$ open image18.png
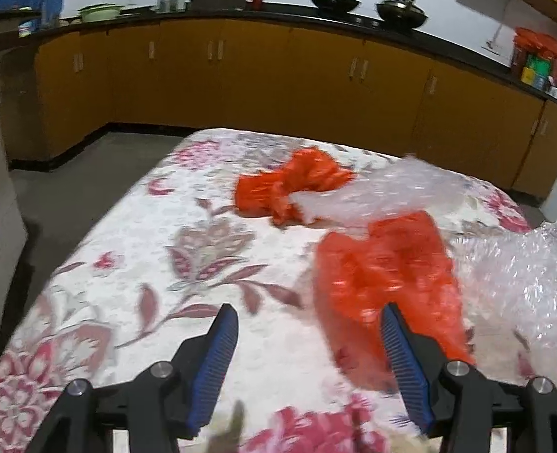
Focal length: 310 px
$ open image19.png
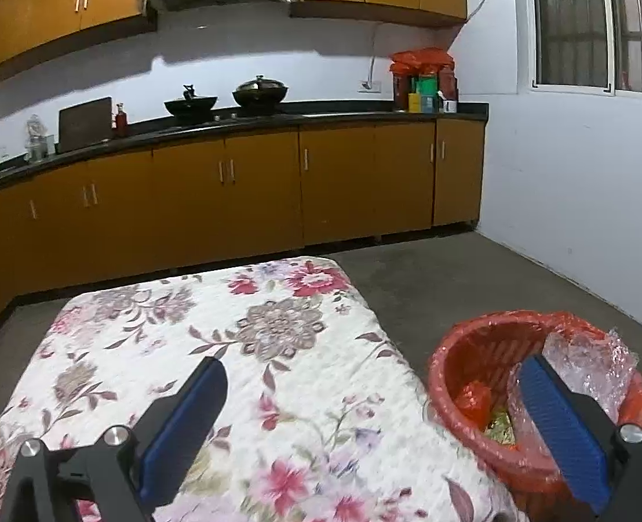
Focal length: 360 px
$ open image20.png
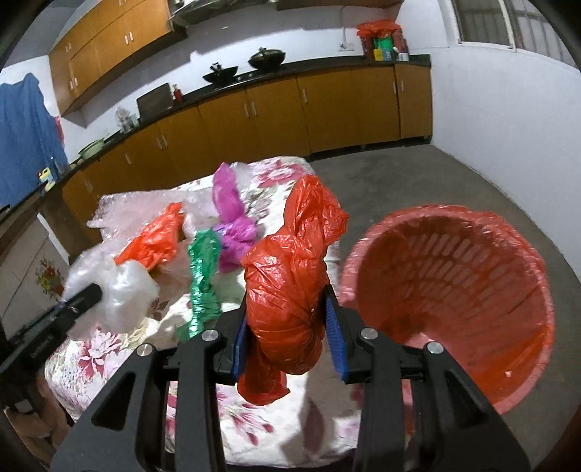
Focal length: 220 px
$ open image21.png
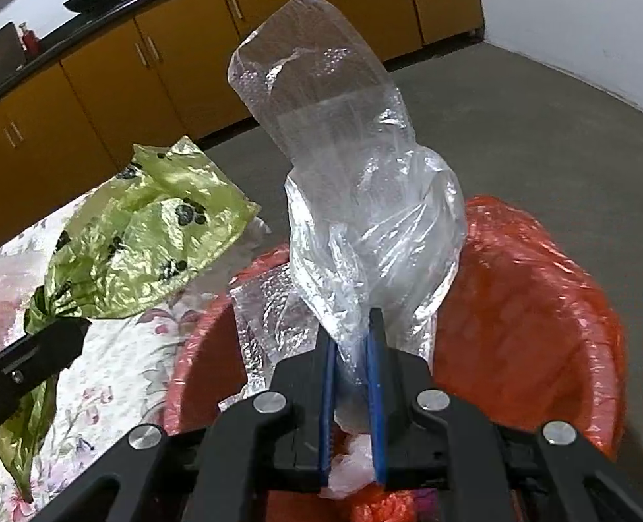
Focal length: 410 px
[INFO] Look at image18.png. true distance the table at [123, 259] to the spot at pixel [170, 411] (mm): 197
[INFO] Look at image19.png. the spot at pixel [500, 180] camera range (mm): 1908
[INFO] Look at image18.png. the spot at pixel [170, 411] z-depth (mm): 62
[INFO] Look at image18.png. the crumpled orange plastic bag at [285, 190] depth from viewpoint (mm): 277
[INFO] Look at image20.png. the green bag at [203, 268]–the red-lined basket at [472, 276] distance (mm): 388
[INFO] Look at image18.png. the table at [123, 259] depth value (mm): 230
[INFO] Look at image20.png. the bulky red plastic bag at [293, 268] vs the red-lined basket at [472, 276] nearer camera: bulky red plastic bag
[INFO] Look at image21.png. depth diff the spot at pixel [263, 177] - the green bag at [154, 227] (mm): 1257
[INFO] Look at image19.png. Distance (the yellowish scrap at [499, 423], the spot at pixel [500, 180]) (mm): 1815
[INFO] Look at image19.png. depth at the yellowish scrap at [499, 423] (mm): 460
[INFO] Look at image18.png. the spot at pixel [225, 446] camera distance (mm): 127
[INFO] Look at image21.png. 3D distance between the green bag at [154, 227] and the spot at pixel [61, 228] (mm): 463
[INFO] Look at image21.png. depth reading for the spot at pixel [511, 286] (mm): 264
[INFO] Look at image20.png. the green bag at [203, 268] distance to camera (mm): 227
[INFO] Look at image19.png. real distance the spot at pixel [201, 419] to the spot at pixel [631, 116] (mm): 1710
